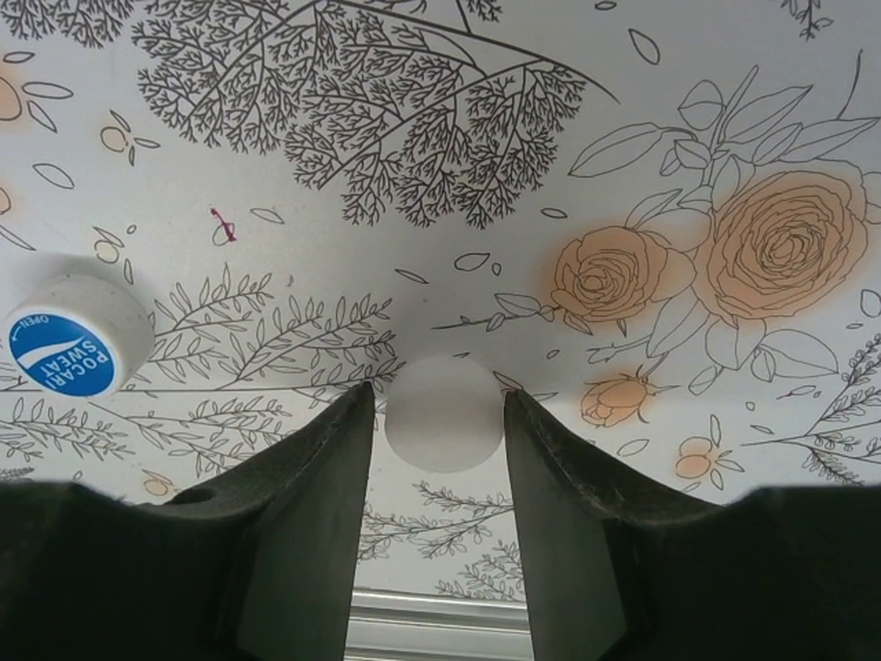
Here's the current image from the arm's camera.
(1) Estimate the white cap @ [80, 336]'s real width, not how big it looks in the image. [inches] Tell me briefly.
Solution: 1.1 inches wide.
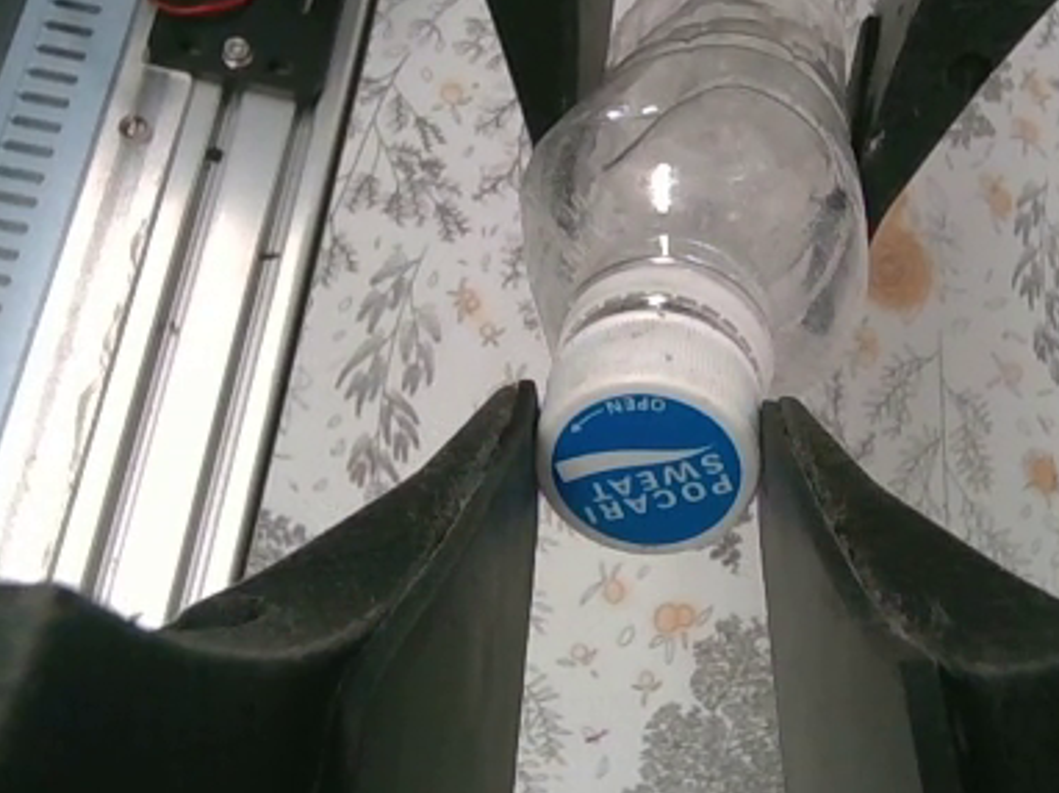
(2) Estimate the blue label's real width, not how big it looks in the image. [inches] Tell me briefly.
Solution: 0.9 inches wide.
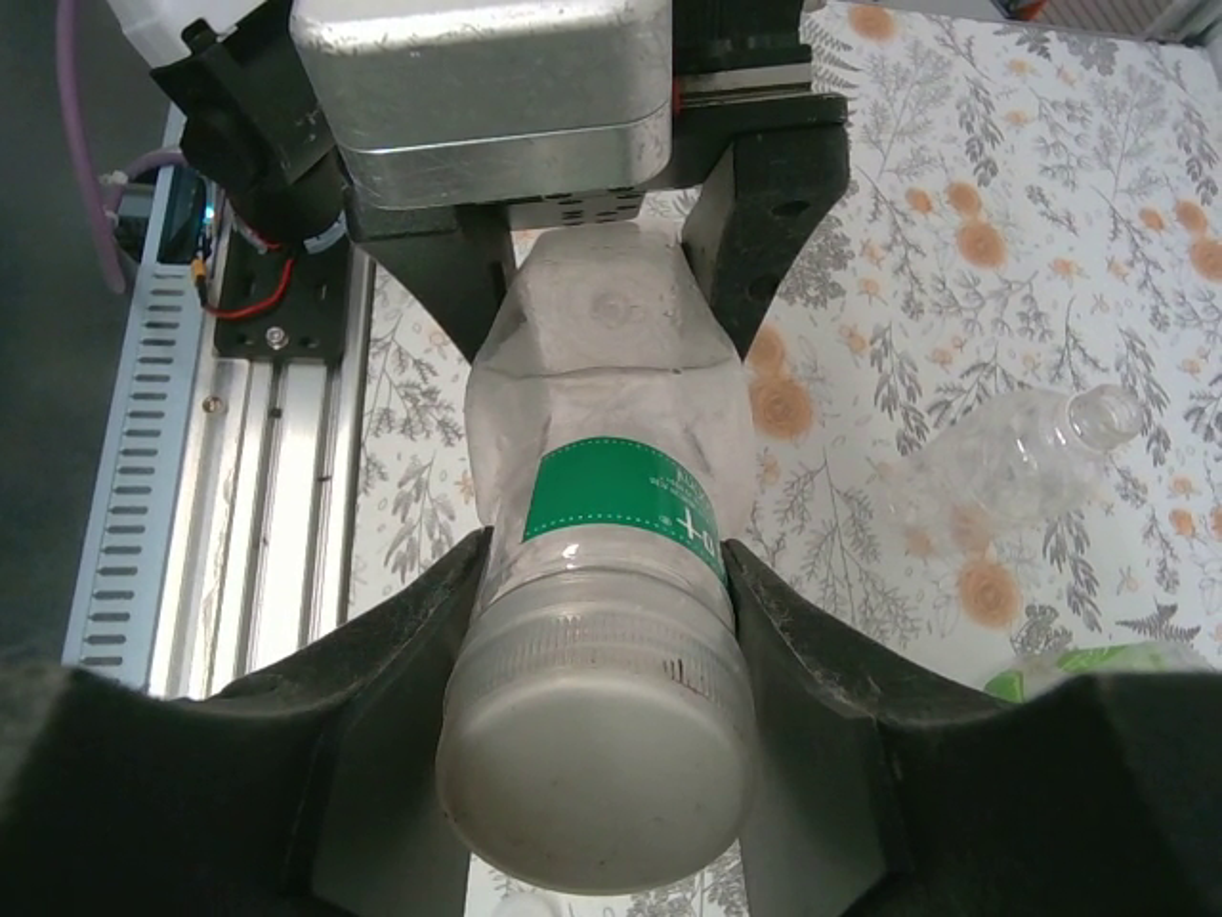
(3) Estimate the bottle @ [1020, 463]'s real width, not how big it looks in the image. [inches] Tell me briefly.
Solution: 2.5 inches wide.
